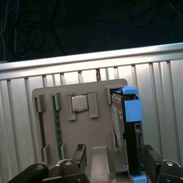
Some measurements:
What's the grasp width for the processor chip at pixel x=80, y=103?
3.2 centimetres

